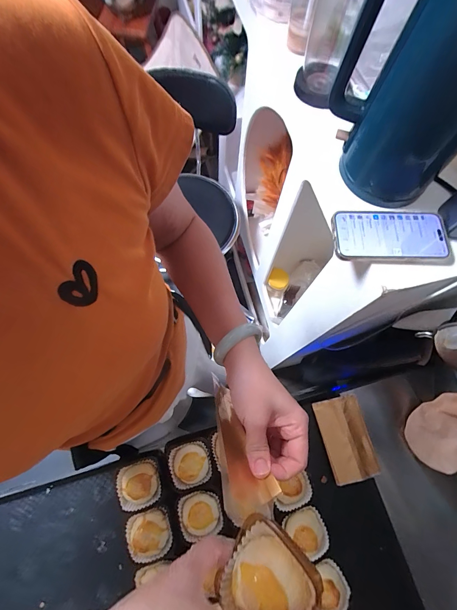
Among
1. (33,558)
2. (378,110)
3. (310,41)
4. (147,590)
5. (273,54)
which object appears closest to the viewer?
(147,590)

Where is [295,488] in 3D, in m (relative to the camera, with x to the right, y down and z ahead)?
(0.111, 0.301, 0.475)

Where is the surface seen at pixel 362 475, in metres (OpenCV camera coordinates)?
(0.235, 0.299, 0.506)

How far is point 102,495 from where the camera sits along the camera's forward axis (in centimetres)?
49.7

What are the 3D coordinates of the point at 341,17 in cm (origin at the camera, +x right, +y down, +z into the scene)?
(19.5, -49.4, 49.5)

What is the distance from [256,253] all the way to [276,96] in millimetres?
511

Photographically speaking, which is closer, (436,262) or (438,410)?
(436,262)

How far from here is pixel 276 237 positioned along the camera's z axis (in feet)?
3.398

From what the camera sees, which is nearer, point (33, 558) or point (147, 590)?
point (147, 590)

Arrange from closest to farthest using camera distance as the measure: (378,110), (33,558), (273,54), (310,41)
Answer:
1. (378,110)
2. (33,558)
3. (310,41)
4. (273,54)

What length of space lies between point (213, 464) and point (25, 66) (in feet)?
1.728

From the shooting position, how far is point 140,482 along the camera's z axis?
1.535 feet

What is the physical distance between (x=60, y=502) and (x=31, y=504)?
0.048m

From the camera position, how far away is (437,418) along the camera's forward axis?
0.536m

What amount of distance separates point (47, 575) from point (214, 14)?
1.645 metres

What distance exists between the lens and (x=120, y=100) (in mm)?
170

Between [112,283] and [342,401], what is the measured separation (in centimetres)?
49.7

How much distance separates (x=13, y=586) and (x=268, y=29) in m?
1.136

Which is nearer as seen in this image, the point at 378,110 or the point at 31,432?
the point at 31,432

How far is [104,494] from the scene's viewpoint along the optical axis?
498mm

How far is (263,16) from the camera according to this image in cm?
61.0

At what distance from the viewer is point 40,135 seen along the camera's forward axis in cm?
15.0

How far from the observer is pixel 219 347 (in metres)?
0.307
